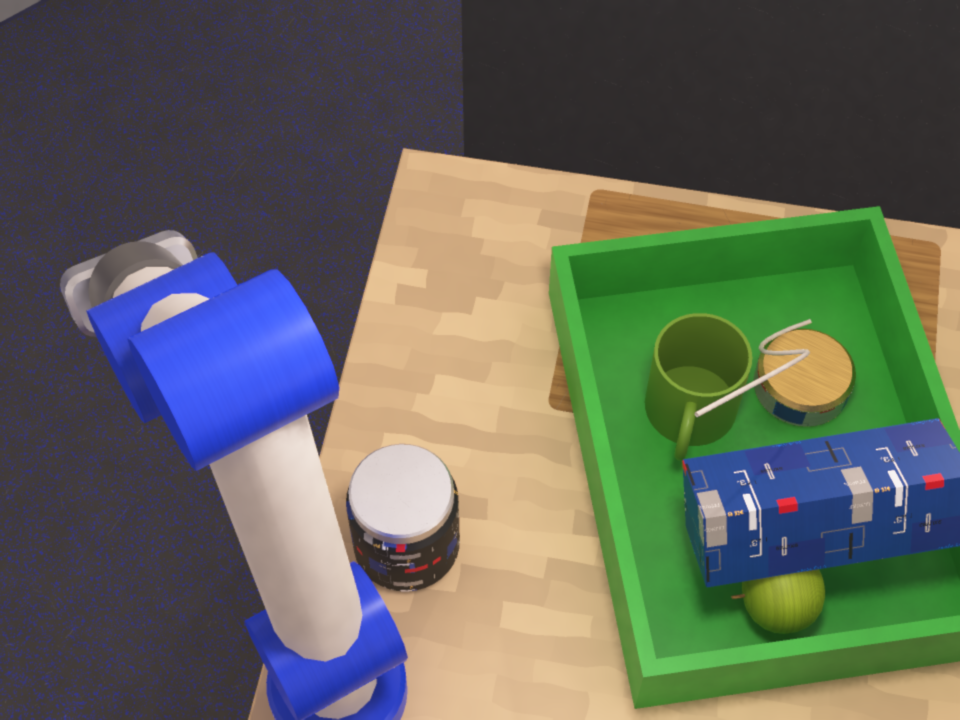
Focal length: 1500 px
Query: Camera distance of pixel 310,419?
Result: That's 2.32 m.
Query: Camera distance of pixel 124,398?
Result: That's 2.34 m.
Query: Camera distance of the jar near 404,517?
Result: That's 1.16 m.
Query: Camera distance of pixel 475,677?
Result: That's 1.20 m.
